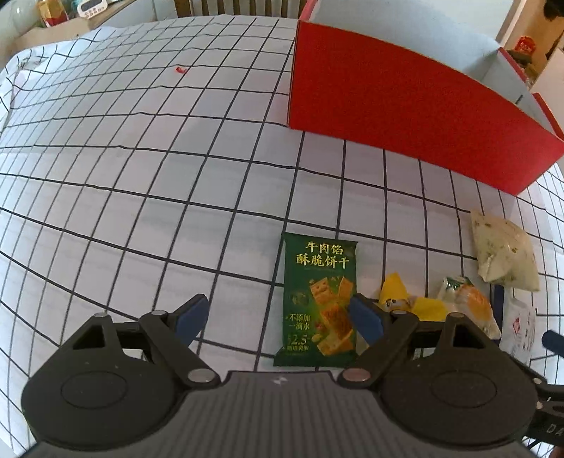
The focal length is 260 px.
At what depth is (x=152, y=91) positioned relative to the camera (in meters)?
0.245

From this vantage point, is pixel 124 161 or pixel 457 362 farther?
pixel 124 161

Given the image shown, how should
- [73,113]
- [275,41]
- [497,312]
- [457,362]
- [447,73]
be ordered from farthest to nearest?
[275,41], [73,113], [497,312], [447,73], [457,362]

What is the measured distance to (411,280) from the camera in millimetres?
176

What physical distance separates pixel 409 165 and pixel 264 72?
0.189m

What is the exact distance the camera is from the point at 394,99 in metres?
0.163

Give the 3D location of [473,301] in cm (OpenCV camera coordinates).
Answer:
(13.0, 4.4, 13.7)

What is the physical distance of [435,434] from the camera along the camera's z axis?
1.35 inches

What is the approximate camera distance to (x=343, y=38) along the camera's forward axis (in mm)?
128

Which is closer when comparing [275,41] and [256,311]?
[256,311]

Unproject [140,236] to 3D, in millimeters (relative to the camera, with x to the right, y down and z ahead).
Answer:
(-104, 1, 179)

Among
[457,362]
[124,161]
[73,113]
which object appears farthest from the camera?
[73,113]

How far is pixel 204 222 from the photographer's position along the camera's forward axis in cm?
18.6

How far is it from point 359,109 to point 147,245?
0.627ft

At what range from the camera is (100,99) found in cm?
24.3

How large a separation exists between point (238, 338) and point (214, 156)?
0.144m

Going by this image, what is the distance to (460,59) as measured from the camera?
0.249 metres

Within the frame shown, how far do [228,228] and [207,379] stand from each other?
134 millimetres

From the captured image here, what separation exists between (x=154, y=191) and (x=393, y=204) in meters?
0.194

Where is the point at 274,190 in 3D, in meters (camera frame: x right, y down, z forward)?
(-0.004, -0.034, 0.198)

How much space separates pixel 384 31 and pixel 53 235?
1.476 feet

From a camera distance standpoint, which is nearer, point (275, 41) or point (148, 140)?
point (148, 140)

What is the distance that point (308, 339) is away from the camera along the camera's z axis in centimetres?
14.8
